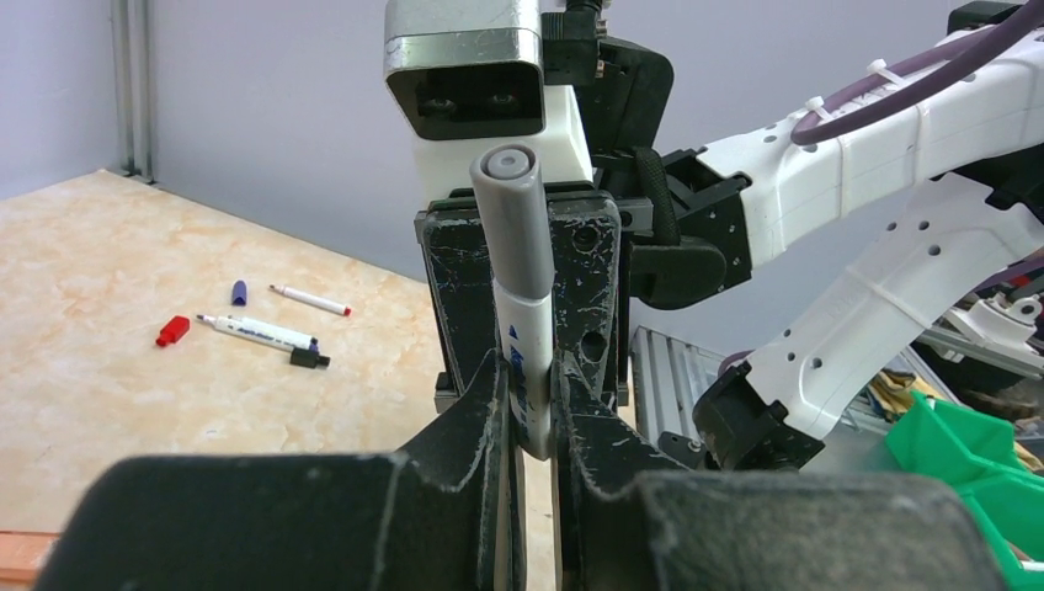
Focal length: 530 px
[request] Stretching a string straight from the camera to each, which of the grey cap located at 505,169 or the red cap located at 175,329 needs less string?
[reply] The grey cap
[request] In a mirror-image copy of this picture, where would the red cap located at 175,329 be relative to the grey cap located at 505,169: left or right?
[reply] Right
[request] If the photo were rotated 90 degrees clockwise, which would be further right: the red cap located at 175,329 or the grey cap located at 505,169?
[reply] The grey cap
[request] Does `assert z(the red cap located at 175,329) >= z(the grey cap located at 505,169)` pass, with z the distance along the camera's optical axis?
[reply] Yes
